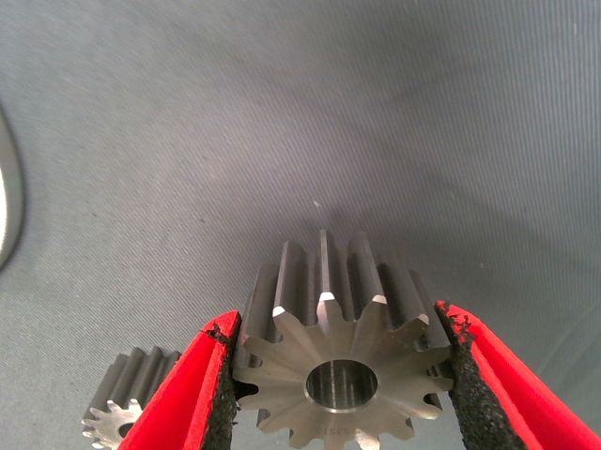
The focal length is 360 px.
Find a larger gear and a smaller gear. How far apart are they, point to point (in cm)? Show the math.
Larger gear: pixel (343, 375), depth ~ 8.5 cm
Smaller gear: pixel (127, 412), depth ~ 13.2 cm
Difference in the image plane ~ 8.2 cm
Depth difference = 13.2 - 8.5 = 4.7 cm
Total distance = sqrt(difference in the image plane**2 + depth difference**2) = sqrt(8.2**2 + 4.7**2) = 9.5 cm
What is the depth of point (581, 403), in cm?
16.8
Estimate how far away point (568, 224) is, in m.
0.118
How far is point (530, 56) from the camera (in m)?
0.091
